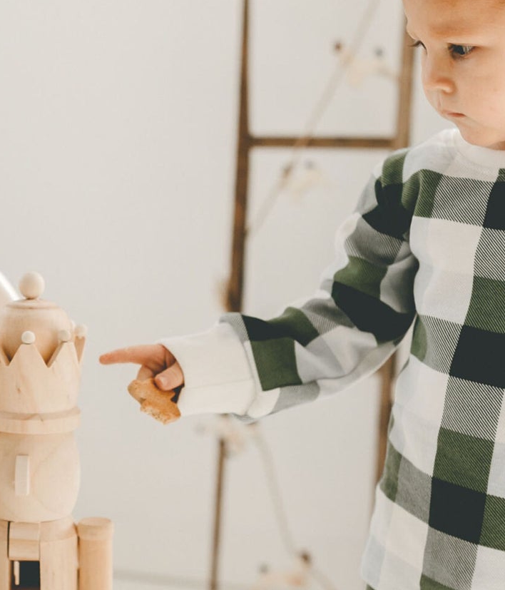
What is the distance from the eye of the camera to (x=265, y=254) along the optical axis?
6.80 ft

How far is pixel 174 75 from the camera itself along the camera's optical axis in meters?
2.11

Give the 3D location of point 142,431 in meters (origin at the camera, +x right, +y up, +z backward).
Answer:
(-0.21, -0.26, -2.20)

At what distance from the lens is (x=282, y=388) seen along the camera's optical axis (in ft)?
3.01

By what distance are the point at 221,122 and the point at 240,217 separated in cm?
23

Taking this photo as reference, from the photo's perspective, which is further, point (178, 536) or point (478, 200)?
point (178, 536)

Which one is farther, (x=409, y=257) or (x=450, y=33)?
(x=409, y=257)

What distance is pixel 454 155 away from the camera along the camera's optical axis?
3.00 feet

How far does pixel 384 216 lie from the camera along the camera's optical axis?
0.96 metres

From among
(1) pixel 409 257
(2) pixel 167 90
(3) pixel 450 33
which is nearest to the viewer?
(3) pixel 450 33

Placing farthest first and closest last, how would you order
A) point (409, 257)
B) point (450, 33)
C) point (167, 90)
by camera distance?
point (167, 90), point (409, 257), point (450, 33)

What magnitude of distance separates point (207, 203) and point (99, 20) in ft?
1.33

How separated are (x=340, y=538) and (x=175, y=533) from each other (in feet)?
1.09

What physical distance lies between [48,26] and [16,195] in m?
0.33

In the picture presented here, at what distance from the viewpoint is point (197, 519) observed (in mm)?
2182

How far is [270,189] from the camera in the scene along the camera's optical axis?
81.2 inches

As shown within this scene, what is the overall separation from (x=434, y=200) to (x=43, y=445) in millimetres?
368

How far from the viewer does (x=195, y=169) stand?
2121mm

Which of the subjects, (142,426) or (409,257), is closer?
(409,257)

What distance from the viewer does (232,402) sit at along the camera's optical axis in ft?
2.94

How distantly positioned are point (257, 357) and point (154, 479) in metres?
1.35

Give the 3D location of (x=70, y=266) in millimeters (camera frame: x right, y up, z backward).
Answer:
(-352, 55, -2226)

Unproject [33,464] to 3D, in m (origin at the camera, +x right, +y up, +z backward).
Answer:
(-0.14, -0.11, -0.73)
